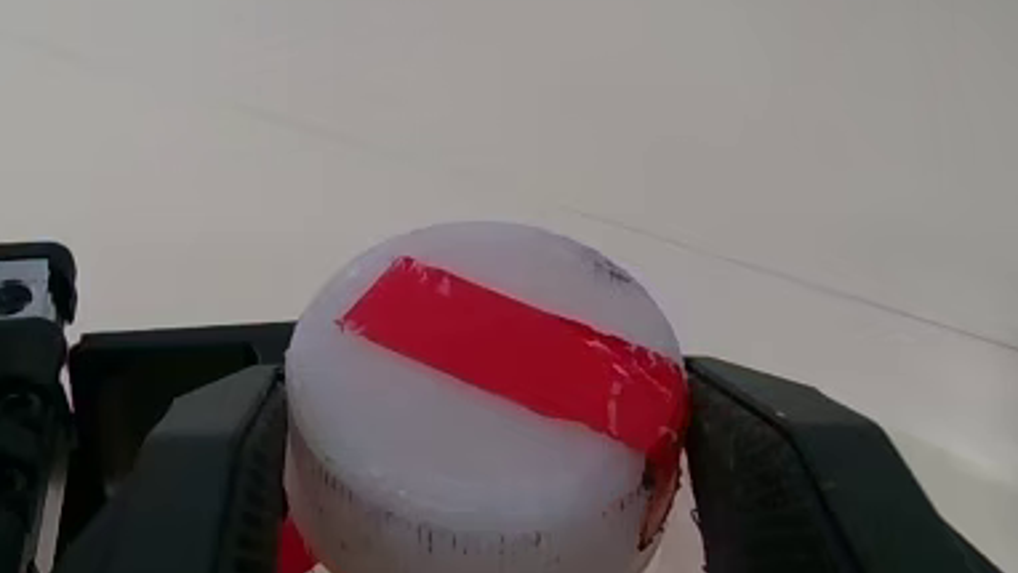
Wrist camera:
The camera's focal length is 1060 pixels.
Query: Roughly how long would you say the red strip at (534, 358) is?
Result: My estimate is 1.3 inches.
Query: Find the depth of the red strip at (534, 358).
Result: About 3.8 inches.
